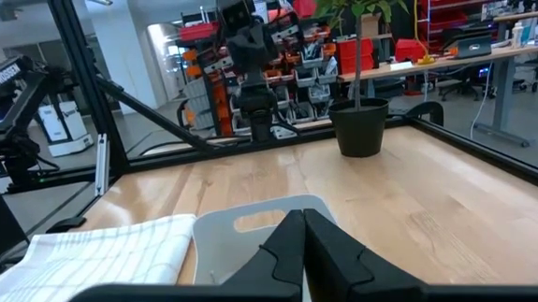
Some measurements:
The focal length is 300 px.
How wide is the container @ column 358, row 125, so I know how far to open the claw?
9.4 centimetres
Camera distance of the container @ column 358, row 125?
56.7 centimetres
